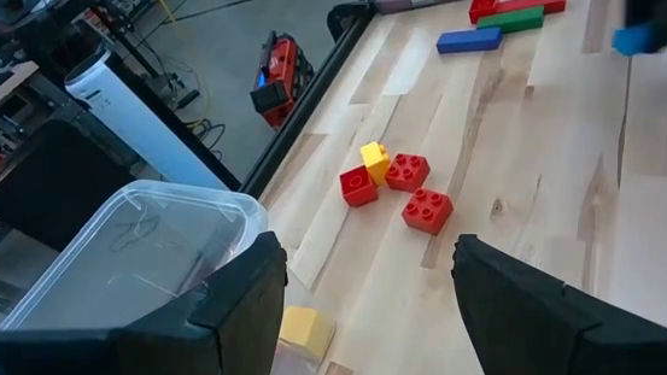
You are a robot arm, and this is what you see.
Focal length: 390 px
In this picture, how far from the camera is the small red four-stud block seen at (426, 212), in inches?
Approx. 13.3 in.

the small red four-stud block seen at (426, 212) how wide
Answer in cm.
Approx. 3.5 cm.

